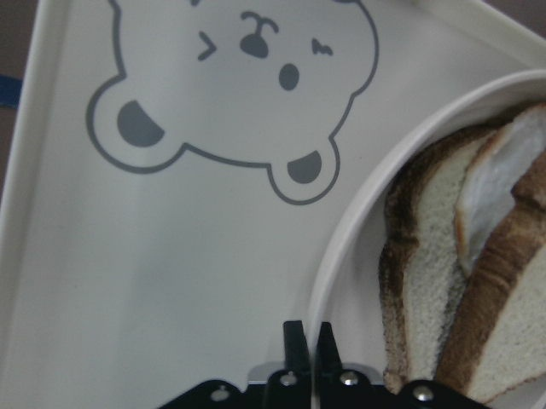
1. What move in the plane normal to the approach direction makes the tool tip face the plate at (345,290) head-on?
right 18 millimetres, up 20 millimetres
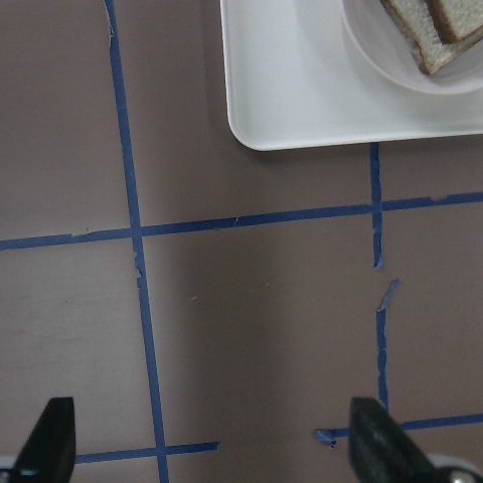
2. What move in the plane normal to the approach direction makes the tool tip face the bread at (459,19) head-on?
right 240 millimetres, up 227 millimetres
